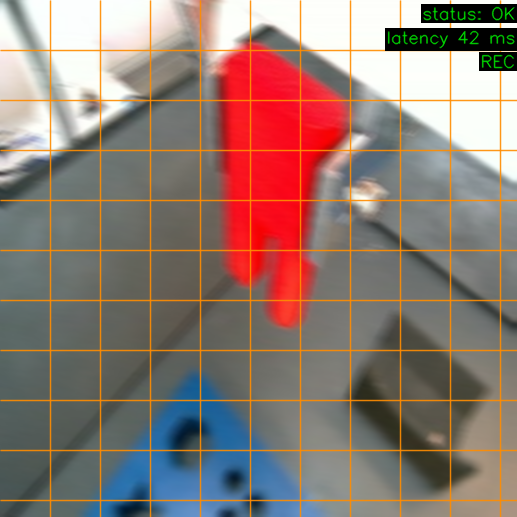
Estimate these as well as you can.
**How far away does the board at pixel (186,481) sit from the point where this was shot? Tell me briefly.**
Depth: 12.1 inches.

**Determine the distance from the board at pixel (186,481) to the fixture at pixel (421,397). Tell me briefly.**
~11.4 inches

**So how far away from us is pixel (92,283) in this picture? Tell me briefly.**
Approximately 14.7 inches.

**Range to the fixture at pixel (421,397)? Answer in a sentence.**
It's roughly 15.4 inches from the lens.

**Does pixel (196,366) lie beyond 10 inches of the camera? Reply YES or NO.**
YES

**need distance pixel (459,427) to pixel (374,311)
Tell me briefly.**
Roughly 5.6 inches in a straight line.

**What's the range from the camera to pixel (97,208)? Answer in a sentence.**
The depth is 14.8 inches.

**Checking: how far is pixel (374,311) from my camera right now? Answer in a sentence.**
It's 18.0 inches away.

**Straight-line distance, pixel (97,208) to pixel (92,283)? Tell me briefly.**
About 2.6 inches apart.

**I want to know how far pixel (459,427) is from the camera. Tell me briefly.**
About 14.7 inches.

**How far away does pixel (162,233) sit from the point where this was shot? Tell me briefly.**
16.5 inches, roughly.

